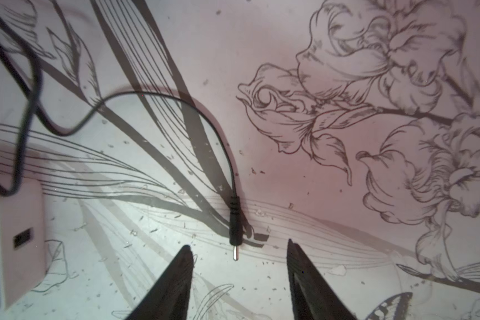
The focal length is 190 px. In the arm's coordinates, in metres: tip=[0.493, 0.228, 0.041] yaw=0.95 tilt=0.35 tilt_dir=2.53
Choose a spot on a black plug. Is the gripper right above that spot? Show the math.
Black plug: pixel (235, 224)
Spot straight below the gripper: (237, 233)
Gap right in the picture ≈ 0.000 m
Gap up in the picture ≈ 0.006 m
Picture right, in the arm's axes = (cos(yaw), sin(yaw)) = (cos(0.95), sin(0.95)) = (0.582, 0.813)
Picture up, in the arm's axes = (-sin(yaw), cos(yaw)) = (-0.813, 0.582)
Move = gap right × picture right + gap up × picture up = 0.000 × (0.582, 0.813) + 0.006 × (-0.813, 0.582) = (-0.005, 0.003) m
Goal = tip + move = (0.493, 0.228) + (-0.005, 0.003) = (0.488, 0.231) m
Distance to move = √((-0.005)² + 0.003²) = 0.006 m
Lined up (within 0.02 m)? 0.006 < 0.02, so yes
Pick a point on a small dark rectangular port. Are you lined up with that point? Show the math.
Small dark rectangular port: pixel (22, 238)
Spot straight below the gripper: (237, 233)
Gap right in the picture ≈ -0.121 m
Gap up in the picture ≈ 0.002 m
Picture right, in the arm's axes = (cos(yaw), sin(yaw)) = (cos(0.95), sin(0.95)) = (0.582, 0.813)
Picture up, in the arm's axes = (-sin(yaw), cos(yaw)) = (-0.813, 0.582)
Move = gap right × picture right + gap up × picture up = -0.121 × (0.582, 0.813) + 0.002 × (-0.813, 0.582) = (-0.072, -0.097) m
Goal = tip + move = (0.493, 0.228) + (-0.072, -0.097) = (0.421, 0.131) m
Distance to move = √((-0.072)² + (-0.097)²) = 0.121 m
Lined up (within 0.02 m)? 0.121 ≥ 0.02, so no
